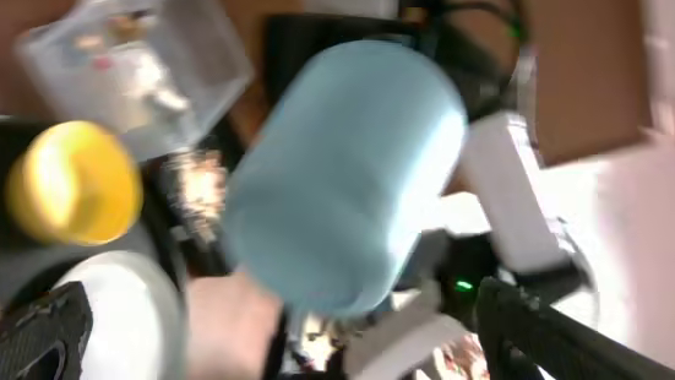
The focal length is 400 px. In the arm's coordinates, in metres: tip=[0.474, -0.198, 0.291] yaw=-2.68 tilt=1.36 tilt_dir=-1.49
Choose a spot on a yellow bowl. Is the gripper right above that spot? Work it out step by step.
Yellow bowl: pixel (72, 183)
Going straight down, the gripper lands: left of the picture
Error right in the picture ≈ 0.100 m
Error up in the picture ≈ 0.206 m
Picture right, in the arm's axes = (cos(yaw), sin(yaw)) = (cos(-2.68), sin(-2.68)) = (-0.895, -0.445)
Picture up, in the arm's axes = (-sin(yaw), cos(yaw)) = (0.445, -0.895)
Move = error right × picture right + error up × picture up = 0.100 × (-0.895, -0.445) + 0.206 × (0.445, -0.895) = (0.002, -0.229) m
Target = tip + move = (0.474, -0.198) + (0.002, -0.229) = (0.476, -0.427) m
Length of the move = √(0.002² + (-0.229)²) = 0.229 m
Lined up (within 0.02 m)? 0.229 ≥ 0.02, so no
